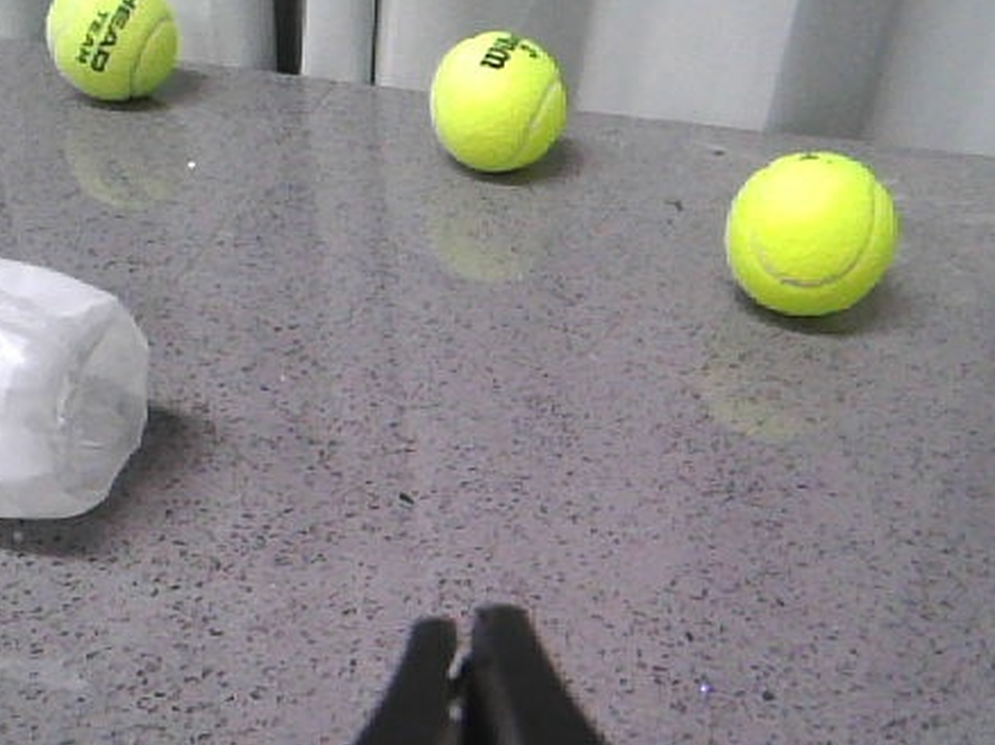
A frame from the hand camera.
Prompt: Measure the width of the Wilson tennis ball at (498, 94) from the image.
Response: That'd be about 6.6 cm.

